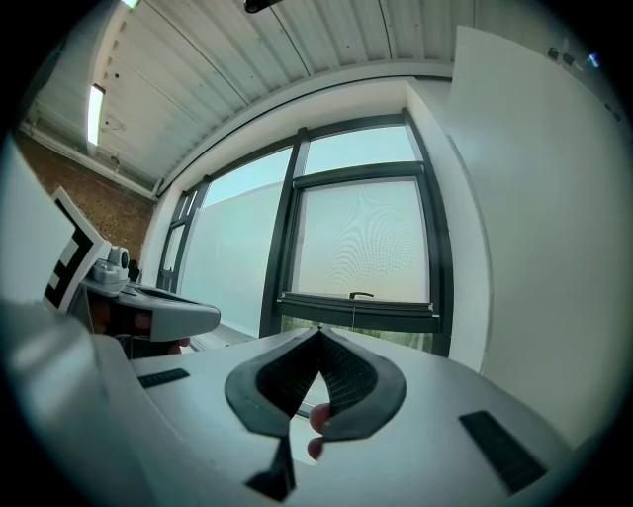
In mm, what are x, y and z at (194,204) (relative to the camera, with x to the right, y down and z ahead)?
(-1789, -715, 1700)

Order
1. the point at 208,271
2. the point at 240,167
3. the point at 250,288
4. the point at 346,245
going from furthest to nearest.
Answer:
the point at 240,167 → the point at 208,271 → the point at 250,288 → the point at 346,245

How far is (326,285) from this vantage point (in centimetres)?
83.8

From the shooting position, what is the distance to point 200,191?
174.7 centimetres

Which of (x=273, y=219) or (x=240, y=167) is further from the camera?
(x=240, y=167)

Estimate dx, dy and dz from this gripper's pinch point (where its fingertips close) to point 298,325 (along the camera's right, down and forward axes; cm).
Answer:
(-12.2, 37.0, 73.1)

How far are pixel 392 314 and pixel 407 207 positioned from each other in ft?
1.980

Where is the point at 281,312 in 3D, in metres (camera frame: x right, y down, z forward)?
(-0.225, 0.340, 0.828)

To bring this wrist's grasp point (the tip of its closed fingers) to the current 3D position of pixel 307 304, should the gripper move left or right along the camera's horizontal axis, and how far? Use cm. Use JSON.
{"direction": "left", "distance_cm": 6.1}

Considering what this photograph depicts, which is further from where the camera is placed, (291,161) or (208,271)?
(208,271)

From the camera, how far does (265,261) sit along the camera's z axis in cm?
102.7

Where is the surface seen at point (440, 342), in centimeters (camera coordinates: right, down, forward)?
(53.8, 39.0, 49.8)

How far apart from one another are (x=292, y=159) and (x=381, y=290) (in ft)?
3.699

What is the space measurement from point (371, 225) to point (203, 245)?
1.742 meters

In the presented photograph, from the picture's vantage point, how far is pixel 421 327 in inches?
22.05

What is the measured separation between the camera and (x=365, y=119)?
100.5 cm

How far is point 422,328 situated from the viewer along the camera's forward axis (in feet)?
1.829

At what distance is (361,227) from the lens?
2.798ft

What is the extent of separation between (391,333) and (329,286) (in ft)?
1.369

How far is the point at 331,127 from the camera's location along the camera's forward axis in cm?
113.0

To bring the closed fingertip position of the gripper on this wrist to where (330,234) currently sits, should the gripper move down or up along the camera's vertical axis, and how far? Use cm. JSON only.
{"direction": "up", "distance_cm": 17.9}

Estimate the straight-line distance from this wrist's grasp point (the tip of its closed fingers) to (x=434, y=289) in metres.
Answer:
0.707

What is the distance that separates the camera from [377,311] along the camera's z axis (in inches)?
25.58

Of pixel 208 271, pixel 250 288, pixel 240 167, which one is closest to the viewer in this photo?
pixel 250 288

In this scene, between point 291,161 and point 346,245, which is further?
point 291,161

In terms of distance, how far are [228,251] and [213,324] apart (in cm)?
128.7

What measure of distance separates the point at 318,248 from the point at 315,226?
15.6 cm
